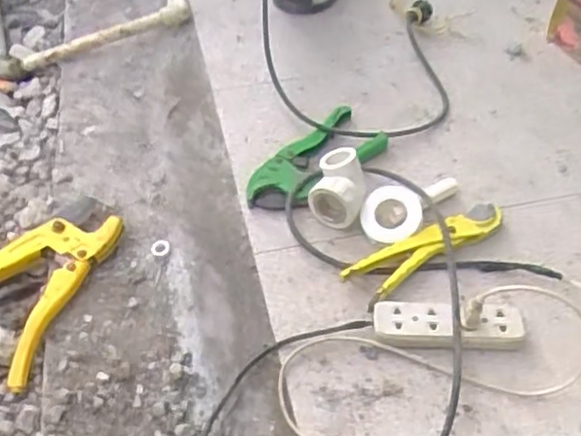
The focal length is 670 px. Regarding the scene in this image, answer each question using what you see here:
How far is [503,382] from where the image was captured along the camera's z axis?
2.045ft

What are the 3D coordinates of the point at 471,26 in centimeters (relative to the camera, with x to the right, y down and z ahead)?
(25.9, -27.4, 96.9)

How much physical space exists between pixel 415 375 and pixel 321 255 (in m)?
0.169

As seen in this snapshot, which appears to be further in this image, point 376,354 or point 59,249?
point 59,249

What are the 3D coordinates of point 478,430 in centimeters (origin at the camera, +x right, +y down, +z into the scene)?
(17.0, 19.3, 59.6)

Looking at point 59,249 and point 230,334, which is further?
point 59,249

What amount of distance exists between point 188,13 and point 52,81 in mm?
231

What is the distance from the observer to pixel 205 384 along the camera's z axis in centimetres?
66.8

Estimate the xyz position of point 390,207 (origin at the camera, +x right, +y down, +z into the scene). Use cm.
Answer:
(11.1, -1.1, 74.4)

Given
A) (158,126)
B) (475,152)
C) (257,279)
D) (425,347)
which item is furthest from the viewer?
(158,126)

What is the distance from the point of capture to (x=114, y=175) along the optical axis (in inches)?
34.43

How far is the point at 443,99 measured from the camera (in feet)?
2.916

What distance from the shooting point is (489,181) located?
0.798 m

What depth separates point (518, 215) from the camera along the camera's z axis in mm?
765

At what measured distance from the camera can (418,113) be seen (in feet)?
2.905

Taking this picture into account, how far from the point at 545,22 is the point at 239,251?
1.943 feet

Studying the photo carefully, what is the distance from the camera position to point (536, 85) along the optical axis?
90.6 centimetres

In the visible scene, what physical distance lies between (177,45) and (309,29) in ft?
0.699

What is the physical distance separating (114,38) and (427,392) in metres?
0.725

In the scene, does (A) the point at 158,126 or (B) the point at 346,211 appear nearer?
(B) the point at 346,211

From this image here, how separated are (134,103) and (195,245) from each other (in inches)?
11.75

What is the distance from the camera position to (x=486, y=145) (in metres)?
0.837

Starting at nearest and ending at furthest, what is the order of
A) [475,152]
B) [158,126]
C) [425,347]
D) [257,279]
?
1. [425,347]
2. [257,279]
3. [475,152]
4. [158,126]
